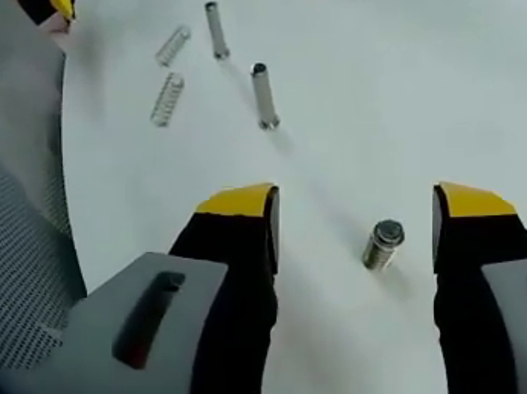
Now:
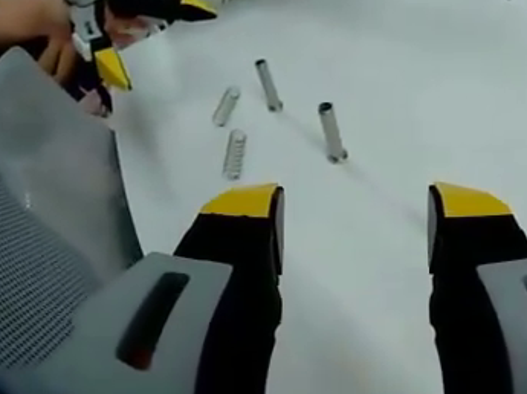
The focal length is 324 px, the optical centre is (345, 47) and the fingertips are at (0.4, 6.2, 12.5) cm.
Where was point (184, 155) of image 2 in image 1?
[121, 91]
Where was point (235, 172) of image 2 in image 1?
[163, 119]
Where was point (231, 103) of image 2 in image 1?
[180, 42]
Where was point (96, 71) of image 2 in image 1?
out of view
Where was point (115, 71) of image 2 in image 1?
out of view
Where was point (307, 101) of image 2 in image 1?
[255, 54]
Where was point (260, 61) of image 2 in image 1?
[210, 4]
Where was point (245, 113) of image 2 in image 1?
[190, 56]
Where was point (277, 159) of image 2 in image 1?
[211, 113]
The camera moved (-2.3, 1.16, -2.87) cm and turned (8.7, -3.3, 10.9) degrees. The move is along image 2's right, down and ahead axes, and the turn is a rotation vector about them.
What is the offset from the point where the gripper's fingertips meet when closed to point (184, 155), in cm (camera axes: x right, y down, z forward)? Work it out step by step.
Match in image 1: (121, 91)
Lens distortion: too large to triangulate
Depth ≈ 28.6 cm
Right of the camera ≈ -16.4 cm
Down from the camera ≈ 10.9 cm
From the fingertips = (right, down, depth) − fingertips = (-16.4, 10.9, 28.6) − (0.4, 6.2, 12.5) = (-16.8, 4.7, 16.1) cm
Would the fingertips close on that exact spot? no
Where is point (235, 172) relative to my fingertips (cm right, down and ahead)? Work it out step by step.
Match in image 1: (163, 119)
Lens distortion: too large to triangulate
Depth ≈ 26.1 cm
Right of the camera ≈ -9.9 cm
Down from the camera ≈ 11.1 cm
From the fingertips = (right, down, depth) − fingertips = (-9.9, 11.1, 26.1) − (0.4, 6.2, 12.5) = (-10.3, 4.9, 13.6) cm
Would the fingertips close on that exact spot? no
